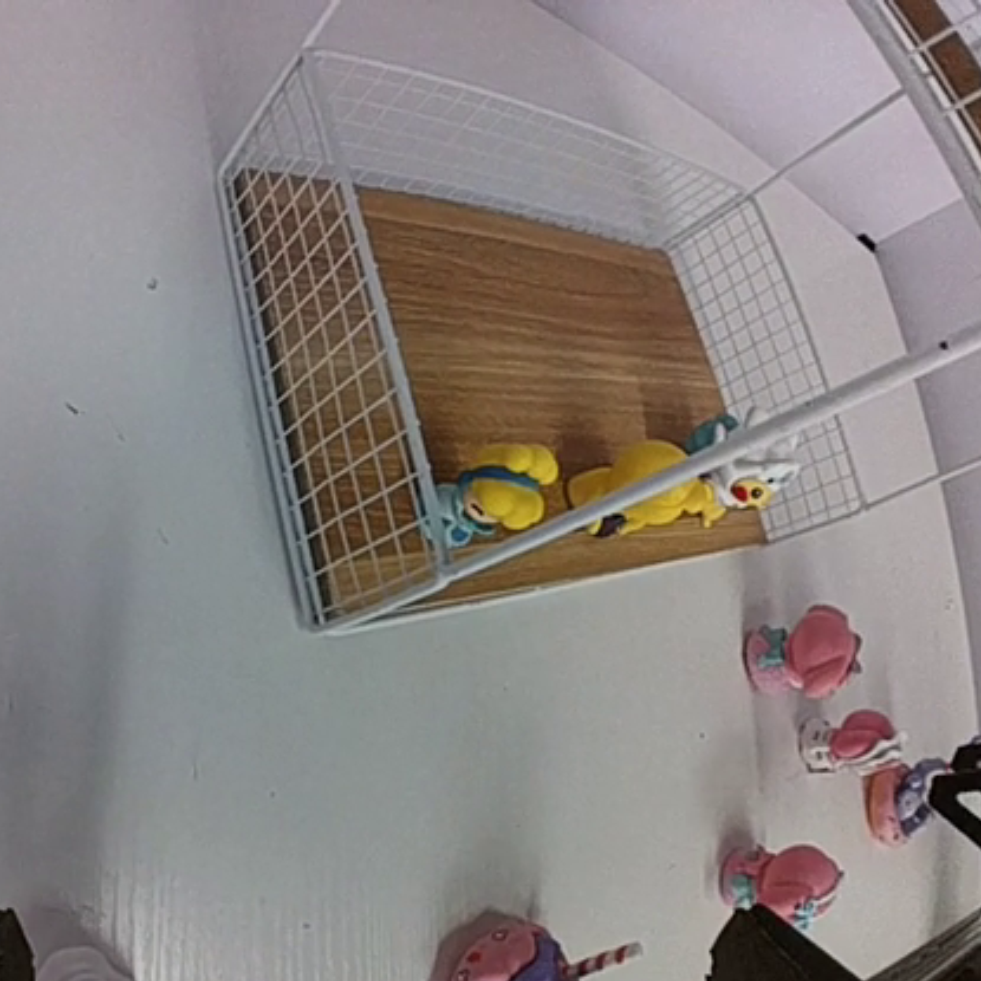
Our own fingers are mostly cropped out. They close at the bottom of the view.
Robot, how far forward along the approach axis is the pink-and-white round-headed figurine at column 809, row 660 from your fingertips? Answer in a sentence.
The along-axis distance from the fingertips to the pink-and-white round-headed figurine at column 809, row 660 works out to 25.8 cm.
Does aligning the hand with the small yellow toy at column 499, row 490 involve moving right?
yes
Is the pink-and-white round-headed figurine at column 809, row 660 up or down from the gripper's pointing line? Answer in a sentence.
For pointing at the pink-and-white round-headed figurine at column 809, row 660, the required vertical shift in the end effector's frame is down.
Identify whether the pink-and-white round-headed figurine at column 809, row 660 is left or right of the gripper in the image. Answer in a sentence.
To reach the pink-and-white round-headed figurine at column 809, row 660, the hand has to go right.
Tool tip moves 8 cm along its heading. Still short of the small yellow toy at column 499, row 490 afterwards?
yes
